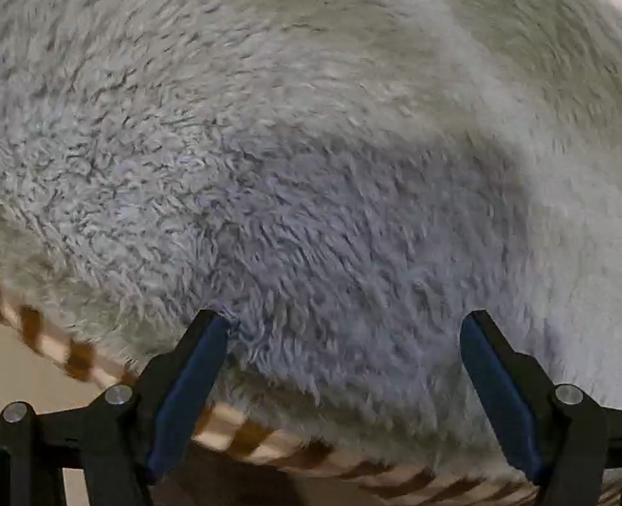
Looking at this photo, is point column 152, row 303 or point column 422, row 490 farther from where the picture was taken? point column 422, row 490
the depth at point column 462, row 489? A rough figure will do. roughly 18 cm
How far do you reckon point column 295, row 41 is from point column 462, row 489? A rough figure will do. roughly 24 cm
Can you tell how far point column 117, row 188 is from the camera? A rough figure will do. roughly 12 cm
